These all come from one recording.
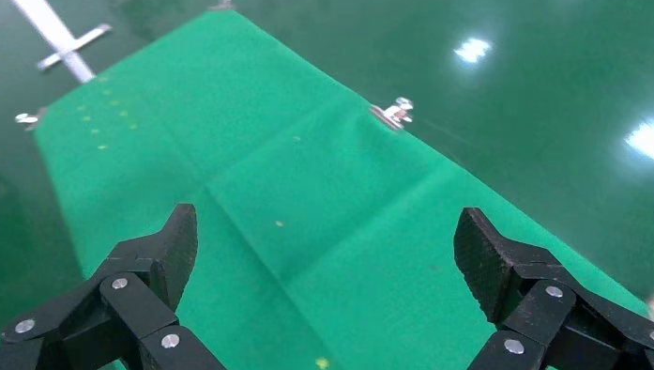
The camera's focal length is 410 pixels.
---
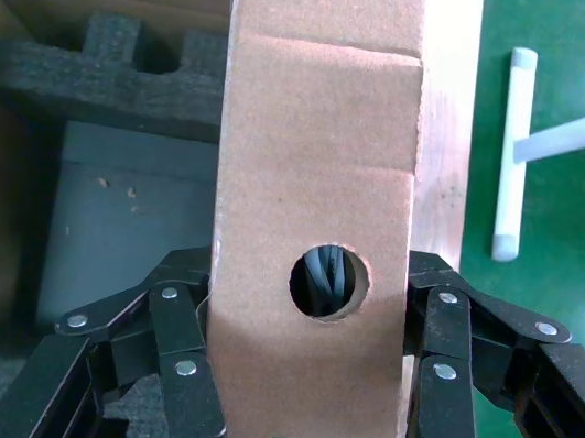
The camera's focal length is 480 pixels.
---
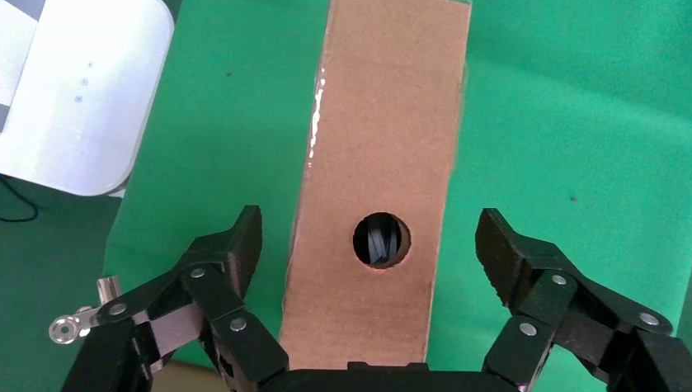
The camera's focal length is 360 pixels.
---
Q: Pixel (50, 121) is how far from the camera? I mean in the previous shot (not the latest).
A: Depth: 0.450 metres.
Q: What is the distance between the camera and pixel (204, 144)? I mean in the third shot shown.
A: Looks like 0.363 metres.
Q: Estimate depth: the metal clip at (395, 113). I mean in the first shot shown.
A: Maybe 0.701 metres.
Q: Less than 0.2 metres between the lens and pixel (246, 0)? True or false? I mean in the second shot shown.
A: True.
